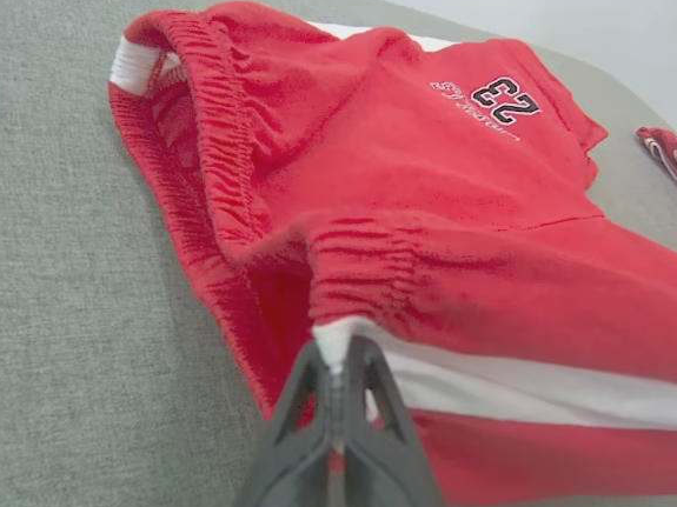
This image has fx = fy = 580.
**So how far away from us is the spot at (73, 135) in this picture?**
0.215 m

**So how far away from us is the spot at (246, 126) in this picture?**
0.209 m

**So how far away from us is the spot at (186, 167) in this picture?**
0.213 m

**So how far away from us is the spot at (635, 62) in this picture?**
0.977 m

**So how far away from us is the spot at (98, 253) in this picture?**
0.185 m

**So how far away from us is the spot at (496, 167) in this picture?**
0.260 m

